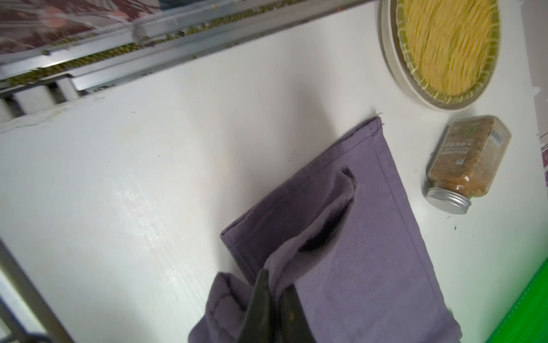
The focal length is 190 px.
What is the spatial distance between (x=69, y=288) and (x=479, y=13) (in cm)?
53.7

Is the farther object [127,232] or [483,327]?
[483,327]

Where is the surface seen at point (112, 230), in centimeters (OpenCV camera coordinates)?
(-13.6, 5.0, 16.3)

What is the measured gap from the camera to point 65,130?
15.0 centimetres

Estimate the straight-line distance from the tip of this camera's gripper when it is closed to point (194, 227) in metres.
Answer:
0.114

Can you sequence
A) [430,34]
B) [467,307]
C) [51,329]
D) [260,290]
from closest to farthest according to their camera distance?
[260,290] < [51,329] < [430,34] < [467,307]

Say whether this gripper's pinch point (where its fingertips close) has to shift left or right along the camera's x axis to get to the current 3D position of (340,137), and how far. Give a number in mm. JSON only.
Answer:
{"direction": "right", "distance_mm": 80}

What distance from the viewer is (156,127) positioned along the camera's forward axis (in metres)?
0.168

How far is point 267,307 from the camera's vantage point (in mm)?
69

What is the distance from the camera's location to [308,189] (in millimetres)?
213

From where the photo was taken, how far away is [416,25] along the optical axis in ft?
0.755

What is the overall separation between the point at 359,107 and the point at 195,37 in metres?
0.203

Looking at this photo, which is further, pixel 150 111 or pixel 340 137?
pixel 340 137

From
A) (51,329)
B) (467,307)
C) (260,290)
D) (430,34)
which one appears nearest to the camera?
(260,290)

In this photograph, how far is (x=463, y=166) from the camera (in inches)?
9.08

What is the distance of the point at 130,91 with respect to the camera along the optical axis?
161mm

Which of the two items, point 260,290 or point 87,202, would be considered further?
point 87,202

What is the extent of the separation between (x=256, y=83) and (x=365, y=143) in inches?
5.69

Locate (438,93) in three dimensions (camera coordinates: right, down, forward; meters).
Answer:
(0.199, -0.083, 0.230)

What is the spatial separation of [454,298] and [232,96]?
1.424 feet

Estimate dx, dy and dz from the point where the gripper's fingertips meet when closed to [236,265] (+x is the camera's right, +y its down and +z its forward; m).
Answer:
(-0.037, 0.043, 0.100)

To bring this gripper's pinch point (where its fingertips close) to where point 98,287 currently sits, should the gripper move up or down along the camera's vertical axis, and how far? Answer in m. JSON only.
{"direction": "down", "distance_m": 0.044}

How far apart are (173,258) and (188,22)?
234mm

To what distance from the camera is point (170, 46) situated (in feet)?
0.686

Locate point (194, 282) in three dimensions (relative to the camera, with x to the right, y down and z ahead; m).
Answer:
(-0.075, 0.104, 0.185)

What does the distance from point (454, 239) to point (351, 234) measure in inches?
7.82

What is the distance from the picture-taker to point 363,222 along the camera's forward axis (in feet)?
0.791
